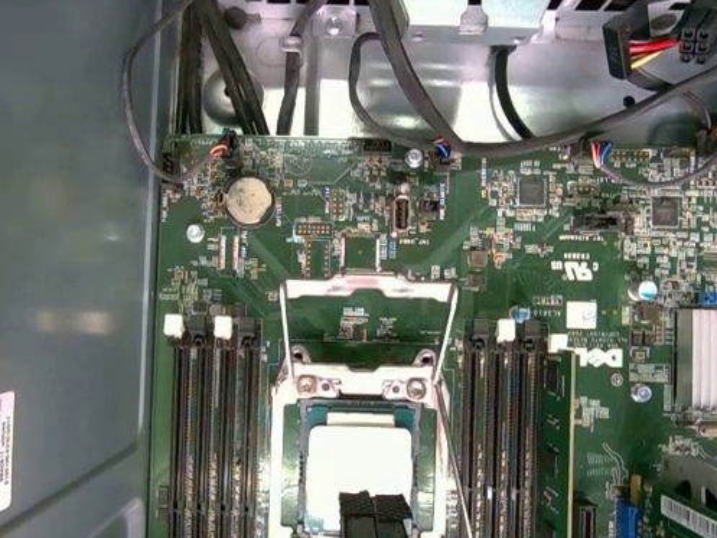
Estimate how far from the lens the cpu cover near (x=370, y=284) is. Report lengths in cm. Don't guess: give "NOT_FOUND" if it isn't shown.
That's 24.2 centimeters.
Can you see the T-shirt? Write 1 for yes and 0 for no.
0
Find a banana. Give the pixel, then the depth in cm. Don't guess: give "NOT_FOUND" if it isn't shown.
NOT_FOUND
Point (x=672, y=157) further away than point (x=94, y=277)? Write 1 for yes and 0 for no.
1
